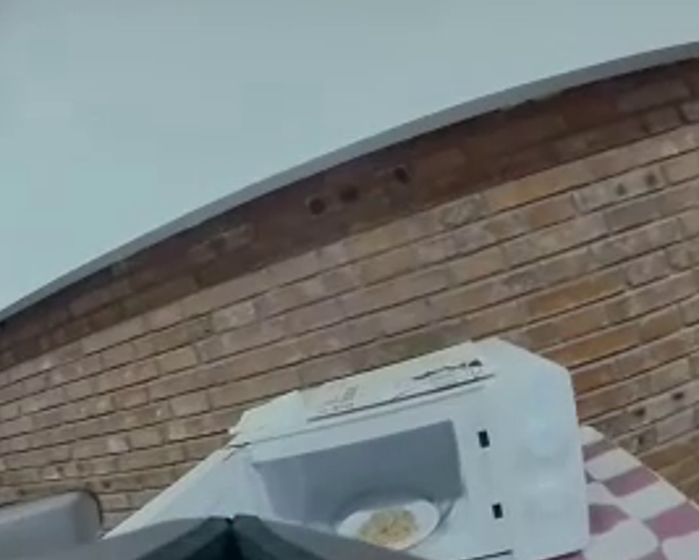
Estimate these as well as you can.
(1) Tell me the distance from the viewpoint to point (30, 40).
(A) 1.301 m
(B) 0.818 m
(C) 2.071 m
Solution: B
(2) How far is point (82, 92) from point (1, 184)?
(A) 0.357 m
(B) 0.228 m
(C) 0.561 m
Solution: A
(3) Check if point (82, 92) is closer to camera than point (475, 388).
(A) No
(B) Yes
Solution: A
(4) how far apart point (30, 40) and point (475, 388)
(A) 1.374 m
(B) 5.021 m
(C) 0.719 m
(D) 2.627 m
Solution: A
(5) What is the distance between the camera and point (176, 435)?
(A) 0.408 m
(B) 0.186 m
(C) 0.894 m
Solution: C
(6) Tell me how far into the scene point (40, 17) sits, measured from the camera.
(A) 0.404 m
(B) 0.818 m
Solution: B
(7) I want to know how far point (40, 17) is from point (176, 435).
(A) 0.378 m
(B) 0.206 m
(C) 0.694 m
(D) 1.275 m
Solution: D
